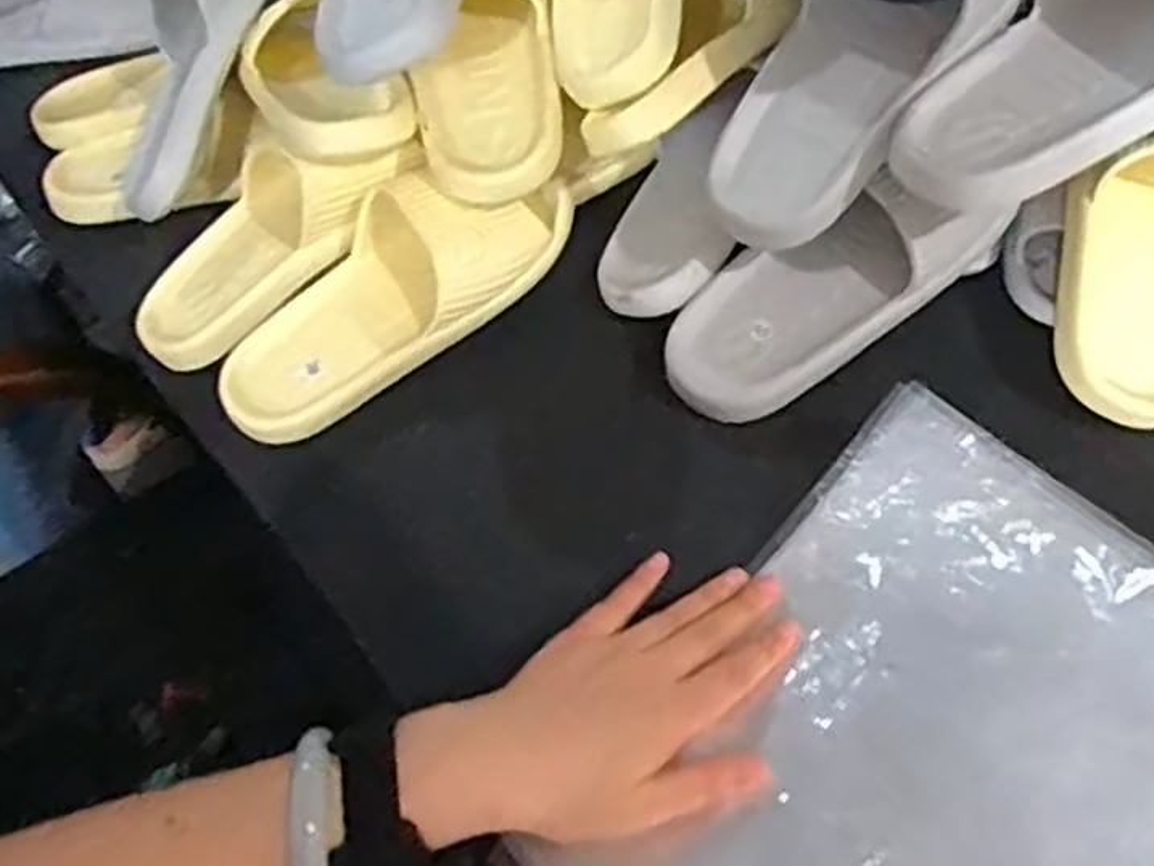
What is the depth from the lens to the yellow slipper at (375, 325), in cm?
63.9
